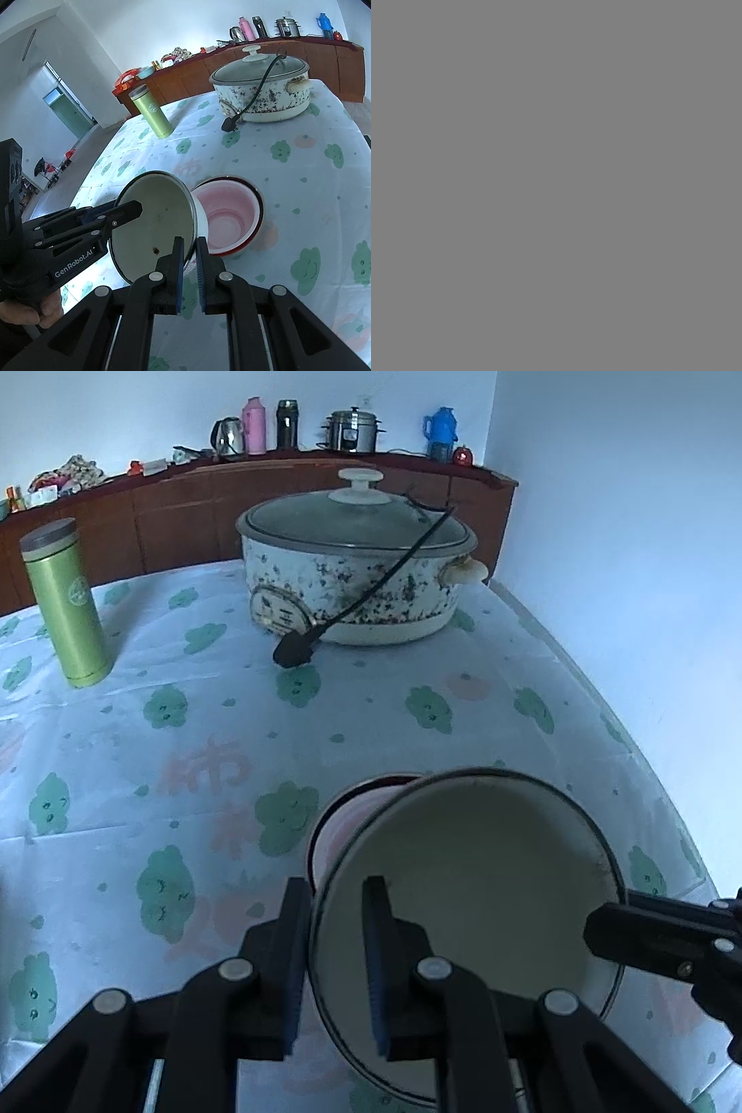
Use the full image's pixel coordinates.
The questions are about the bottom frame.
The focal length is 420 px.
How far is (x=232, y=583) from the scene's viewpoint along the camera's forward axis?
548 mm

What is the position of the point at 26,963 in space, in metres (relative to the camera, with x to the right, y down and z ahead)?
(-0.242, 0.150, 0.183)

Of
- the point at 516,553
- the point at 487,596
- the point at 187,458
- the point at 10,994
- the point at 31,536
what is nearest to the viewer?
the point at 10,994

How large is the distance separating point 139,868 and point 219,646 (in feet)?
0.892

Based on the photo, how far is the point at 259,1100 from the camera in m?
0.163

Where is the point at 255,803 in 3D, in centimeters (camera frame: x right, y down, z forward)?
(-8.8, 4.6, 30.4)

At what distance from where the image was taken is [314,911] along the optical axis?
10.2cm

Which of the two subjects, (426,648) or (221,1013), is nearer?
(221,1013)

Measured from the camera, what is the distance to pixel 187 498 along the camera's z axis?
1.616m

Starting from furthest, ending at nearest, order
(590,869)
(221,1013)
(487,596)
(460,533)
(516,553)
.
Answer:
1. (516,553)
2. (487,596)
3. (460,533)
4. (590,869)
5. (221,1013)

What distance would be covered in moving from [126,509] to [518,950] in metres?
2.241

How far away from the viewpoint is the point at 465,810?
13.4cm

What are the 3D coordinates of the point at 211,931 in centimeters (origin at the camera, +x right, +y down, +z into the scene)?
(-10.2, 12.1, 23.2)

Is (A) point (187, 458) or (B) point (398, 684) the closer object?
(B) point (398, 684)

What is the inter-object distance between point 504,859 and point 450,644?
38.9cm

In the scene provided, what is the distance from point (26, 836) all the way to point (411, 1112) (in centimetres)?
35.6

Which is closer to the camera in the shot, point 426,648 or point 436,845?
point 436,845

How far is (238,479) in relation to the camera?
1629 millimetres

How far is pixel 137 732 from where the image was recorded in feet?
1.111

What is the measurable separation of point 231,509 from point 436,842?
83.32 inches

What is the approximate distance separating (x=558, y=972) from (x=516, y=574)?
7.979 feet

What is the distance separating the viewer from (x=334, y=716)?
37.6 cm

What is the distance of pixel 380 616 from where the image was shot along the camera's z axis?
41.6 cm
